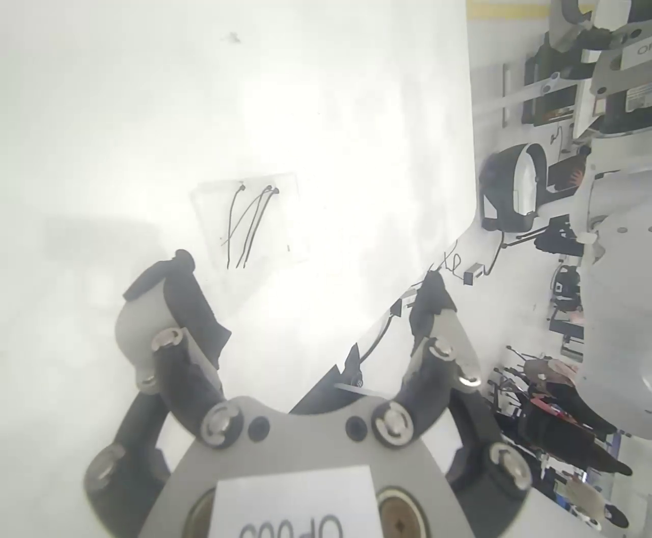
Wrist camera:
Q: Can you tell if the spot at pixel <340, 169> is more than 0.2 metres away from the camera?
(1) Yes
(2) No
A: (1)
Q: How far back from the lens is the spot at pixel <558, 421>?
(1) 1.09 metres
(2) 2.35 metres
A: (2)
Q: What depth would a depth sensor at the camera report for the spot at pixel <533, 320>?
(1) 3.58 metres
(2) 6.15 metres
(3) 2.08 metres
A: (1)
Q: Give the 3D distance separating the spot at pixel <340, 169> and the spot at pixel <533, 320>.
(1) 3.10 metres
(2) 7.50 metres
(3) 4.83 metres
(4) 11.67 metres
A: (3)
